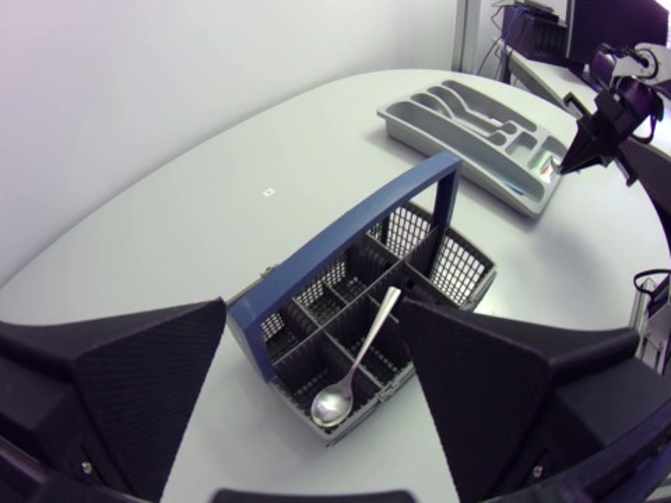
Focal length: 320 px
From the viewpoint of this photo, the spot at pixel (104, 11) is 32.2 cm away.
Between the spot at pixel (263, 176) and the spot at pixel (313, 479), the distance is 48.5 cm.
Between the spot at pixel (297, 488) and the spot at pixel (529, 225), the one that lies farther from the camera is the spot at pixel (529, 225).
The spot at pixel (211, 66) sits 55.7 cm from the camera.
When the spot at pixel (313, 479) and the spot at pixel (263, 176) are compared by distance to the camera, the closer is the spot at pixel (313, 479).
